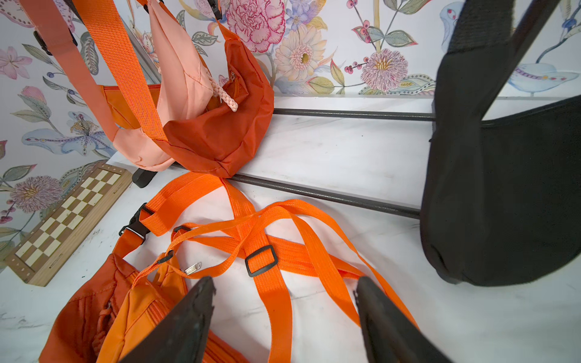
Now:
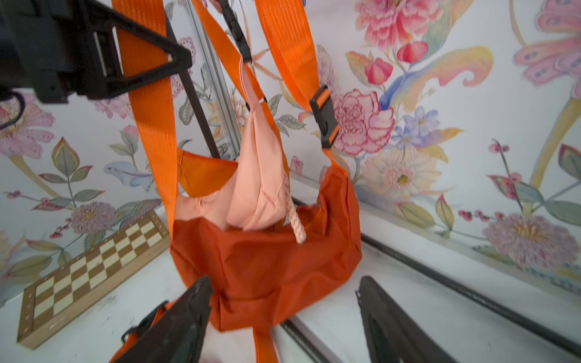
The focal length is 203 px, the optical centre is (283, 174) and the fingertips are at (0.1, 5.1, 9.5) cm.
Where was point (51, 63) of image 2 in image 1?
out of view
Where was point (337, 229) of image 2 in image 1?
[252, 85]
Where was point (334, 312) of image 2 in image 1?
[268, 161]
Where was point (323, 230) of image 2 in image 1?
[246, 90]
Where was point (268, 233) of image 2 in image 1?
[215, 108]
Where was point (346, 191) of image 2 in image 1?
[246, 54]
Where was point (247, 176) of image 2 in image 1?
[171, 69]
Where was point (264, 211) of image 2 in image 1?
[195, 92]
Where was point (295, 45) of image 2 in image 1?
out of view
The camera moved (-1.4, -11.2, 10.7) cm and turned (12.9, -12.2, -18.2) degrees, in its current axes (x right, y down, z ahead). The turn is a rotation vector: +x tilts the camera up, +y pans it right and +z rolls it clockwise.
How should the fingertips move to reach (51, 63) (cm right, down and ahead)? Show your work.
Match in image 1: out of view, so can't triangulate
Depth by eye ~ 12.3 cm
Right of the camera ~ -14.1 cm
Down from the camera ~ -6.3 cm
From the fingertips = (right, down, depth) - fingertips = (-14.1, -6.3, 12.3) - (0.1, 5.1, 9.5) = (-14.2, -11.4, 2.8) cm
Between the fingers? no
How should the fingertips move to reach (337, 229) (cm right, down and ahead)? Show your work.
Match in image 1: (252, 85)
Lens distortion: small, but non-square pixels can throw off triangulation
Depth by eye ~ 25.9 cm
Right of the camera ~ 6.9 cm
Down from the camera ~ 6.5 cm
From the fingertips = (right, down, depth) - fingertips = (6.9, 6.5, 25.9) - (0.1, 5.1, 9.5) = (6.8, 1.4, 16.4) cm
Between the fingers? no
